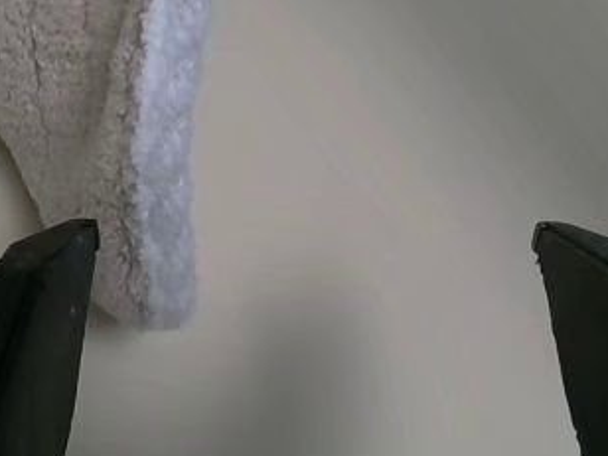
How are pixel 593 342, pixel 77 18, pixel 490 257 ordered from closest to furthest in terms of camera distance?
pixel 593 342, pixel 77 18, pixel 490 257

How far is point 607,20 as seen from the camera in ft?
1.054

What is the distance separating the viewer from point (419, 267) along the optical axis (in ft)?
0.740

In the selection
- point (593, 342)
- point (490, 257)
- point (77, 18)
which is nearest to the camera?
point (593, 342)

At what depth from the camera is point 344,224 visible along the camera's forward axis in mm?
221

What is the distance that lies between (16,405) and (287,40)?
0.178m

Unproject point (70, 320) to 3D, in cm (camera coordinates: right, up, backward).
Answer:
(-3.3, -1.3, -10.8)

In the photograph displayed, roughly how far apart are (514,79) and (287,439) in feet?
0.519

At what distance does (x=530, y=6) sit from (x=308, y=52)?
0.360 ft

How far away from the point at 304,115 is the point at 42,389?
150 mm

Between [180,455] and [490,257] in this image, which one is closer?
[180,455]

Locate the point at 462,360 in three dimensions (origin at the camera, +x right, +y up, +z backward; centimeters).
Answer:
(4.2, -3.6, -21.8)

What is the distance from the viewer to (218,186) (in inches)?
8.15

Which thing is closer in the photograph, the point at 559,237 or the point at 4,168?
the point at 559,237

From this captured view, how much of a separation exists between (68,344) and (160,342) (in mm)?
77

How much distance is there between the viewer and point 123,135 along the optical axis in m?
0.134

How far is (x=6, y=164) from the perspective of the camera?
180 mm

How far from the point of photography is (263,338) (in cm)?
19.5

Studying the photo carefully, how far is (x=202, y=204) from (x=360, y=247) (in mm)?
47

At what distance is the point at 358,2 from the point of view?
26.3 centimetres

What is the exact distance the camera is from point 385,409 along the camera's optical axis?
20.2 cm

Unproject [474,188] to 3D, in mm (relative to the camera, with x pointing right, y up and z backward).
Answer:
(53, 12, -248)

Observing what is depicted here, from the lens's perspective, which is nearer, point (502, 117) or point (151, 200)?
point (151, 200)
